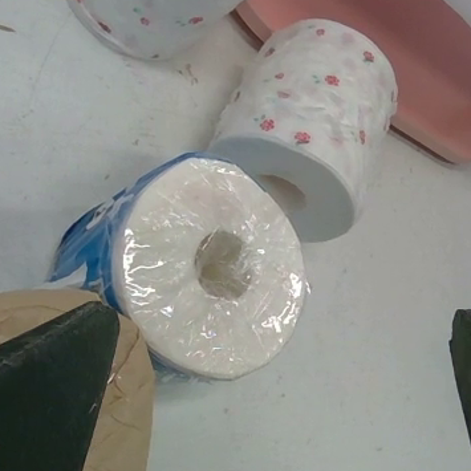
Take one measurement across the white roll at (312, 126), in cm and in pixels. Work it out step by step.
Actual span ≈ 9.9 cm
Edge pixels: (239, 86), (373, 159)
Apparent span = √((373 - 239)² + (159 - 86)²) = 153 px
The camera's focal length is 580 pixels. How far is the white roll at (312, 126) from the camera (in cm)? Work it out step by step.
Distance = focal length · actual span / apparent span = 580 · 9.9 / 153 = 37.5 cm
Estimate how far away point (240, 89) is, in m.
0.381
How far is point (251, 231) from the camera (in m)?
0.298
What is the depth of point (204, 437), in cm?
37.6
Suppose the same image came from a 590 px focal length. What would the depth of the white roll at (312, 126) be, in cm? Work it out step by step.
Distance = focal length · actual span / apparent span = 590 · 9.9 / 153 = 38.2 cm
